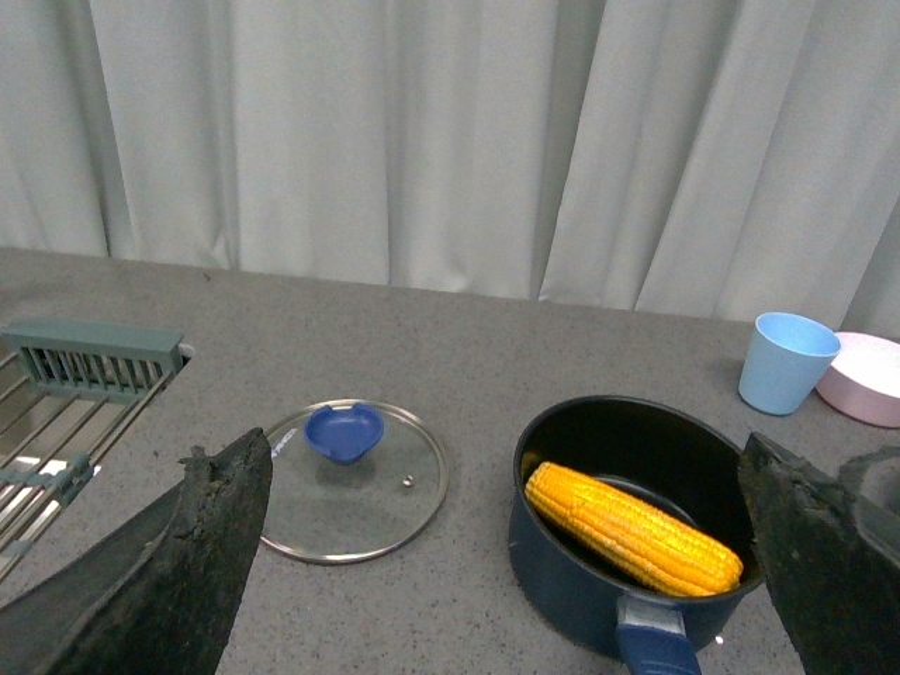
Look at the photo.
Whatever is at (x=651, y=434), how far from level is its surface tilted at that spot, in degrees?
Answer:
87 deg
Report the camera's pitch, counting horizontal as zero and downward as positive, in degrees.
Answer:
32 deg
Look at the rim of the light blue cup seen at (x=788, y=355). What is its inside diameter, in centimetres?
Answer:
6.8 cm
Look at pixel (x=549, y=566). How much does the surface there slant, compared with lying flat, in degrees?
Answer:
85 deg
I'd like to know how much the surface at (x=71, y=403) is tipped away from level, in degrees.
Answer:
5 deg
